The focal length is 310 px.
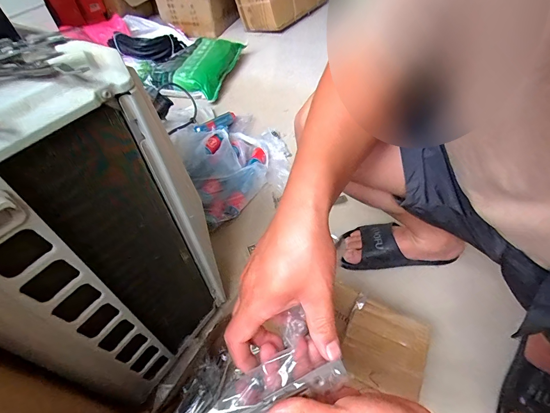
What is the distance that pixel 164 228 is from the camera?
46.3 cm

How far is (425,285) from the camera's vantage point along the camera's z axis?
0.720 m

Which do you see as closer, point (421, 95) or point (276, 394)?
point (276, 394)

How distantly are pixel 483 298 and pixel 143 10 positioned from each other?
233.9cm

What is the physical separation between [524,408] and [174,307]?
24.22 inches

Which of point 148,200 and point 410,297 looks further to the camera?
point 410,297

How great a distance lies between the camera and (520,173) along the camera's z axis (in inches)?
10.32

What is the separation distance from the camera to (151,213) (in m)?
0.438

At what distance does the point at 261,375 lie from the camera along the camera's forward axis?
11.75 inches

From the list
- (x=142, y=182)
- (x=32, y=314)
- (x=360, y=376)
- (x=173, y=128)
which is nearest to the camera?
(x=32, y=314)

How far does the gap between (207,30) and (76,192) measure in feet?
5.876

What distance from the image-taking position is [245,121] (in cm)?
117.2

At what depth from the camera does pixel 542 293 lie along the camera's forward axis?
366 mm

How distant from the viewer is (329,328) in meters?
0.291

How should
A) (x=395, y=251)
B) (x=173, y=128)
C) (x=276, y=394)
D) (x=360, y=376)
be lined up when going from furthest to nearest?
(x=173, y=128)
(x=395, y=251)
(x=360, y=376)
(x=276, y=394)

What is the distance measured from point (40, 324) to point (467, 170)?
0.488 meters

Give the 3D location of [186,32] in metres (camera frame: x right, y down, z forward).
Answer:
(-0.514, -1.005, 1.806)

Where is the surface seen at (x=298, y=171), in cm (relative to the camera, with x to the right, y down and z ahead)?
(2.5, -3.6, 32.4)

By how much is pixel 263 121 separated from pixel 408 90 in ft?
2.887

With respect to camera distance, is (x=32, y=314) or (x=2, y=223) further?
(x=32, y=314)

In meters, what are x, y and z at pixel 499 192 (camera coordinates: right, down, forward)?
(0.208, -0.013, 0.290)

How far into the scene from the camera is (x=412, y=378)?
484mm

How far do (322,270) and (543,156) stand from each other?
0.194 metres
